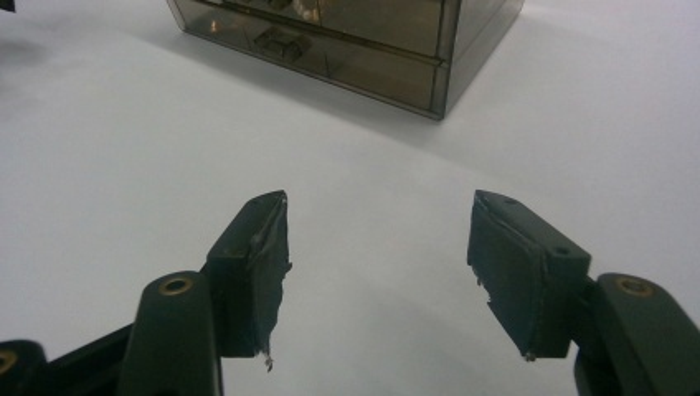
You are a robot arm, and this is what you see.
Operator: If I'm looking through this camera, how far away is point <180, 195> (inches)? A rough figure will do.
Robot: 8 inches
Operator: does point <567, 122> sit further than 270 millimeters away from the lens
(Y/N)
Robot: N
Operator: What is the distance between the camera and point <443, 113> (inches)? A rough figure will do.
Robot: 8 inches
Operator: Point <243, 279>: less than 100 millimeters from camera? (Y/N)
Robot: Y
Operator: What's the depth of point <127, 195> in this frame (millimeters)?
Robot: 200 millimeters
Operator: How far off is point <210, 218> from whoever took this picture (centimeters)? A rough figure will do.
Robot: 19 centimeters
